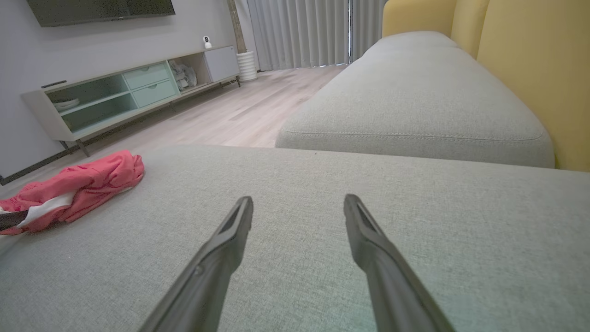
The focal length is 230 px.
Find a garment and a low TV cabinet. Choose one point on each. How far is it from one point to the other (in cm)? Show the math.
Garment: at (79, 186), depth ≈ 28.0 cm
Low TV cabinet: at (124, 91), depth ≈ 185.6 cm
Offset in the image plane ≈ 138.9 cm
Depth offset = 185.6 - 28.0 = 157.6 cm
Distance = √(offset in the image plane² + depth offset²) = √(138.9² + 157.6²) = 210.1 cm
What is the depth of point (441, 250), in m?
0.159
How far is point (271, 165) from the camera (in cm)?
32.0
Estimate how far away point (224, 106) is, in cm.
226.5
